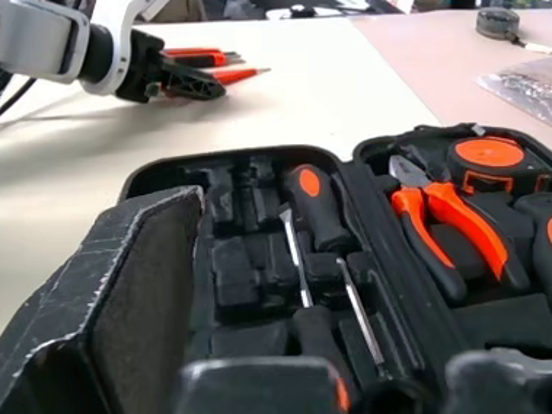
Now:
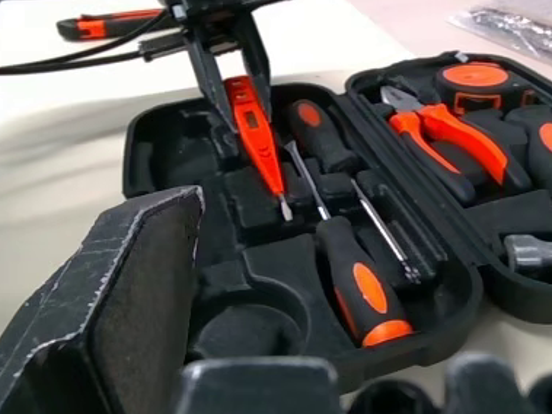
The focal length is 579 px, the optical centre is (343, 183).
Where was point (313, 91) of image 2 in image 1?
[319, 156]
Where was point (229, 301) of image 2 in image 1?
hidden
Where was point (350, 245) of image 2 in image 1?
[325, 340]
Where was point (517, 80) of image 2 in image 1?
[533, 162]
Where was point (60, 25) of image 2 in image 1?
hidden
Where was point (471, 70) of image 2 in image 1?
[485, 146]
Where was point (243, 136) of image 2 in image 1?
moved
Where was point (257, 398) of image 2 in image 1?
on the gripper
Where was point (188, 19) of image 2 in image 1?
moved
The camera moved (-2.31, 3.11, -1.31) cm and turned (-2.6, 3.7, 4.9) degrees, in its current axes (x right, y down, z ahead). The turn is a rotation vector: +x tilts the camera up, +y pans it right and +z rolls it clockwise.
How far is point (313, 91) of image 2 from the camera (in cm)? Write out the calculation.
Match in image 1: (319, 156)
Lens distortion: small
With the camera's turn undone = (319, 156) rotated by (2.6, -3.7, -4.9) degrees = (278, 133)
Shift in y = 133 − 91 = 42 px
Pixels from centre = 133 − 183 = -50 px
Depth = (focal length × move down − pixels from centre × move ahead) ÷ shift = (579 × 3.11 − (-50) × (-1.31)) ÷ 42 = (1800.69 − 65.5) ÷ 42 = 1735.19 ÷ 42 = 41.3 cm
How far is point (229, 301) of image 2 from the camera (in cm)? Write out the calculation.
Match in image 1: hidden, so can't triangulate
Estimated depth ≈ 25.5 cm
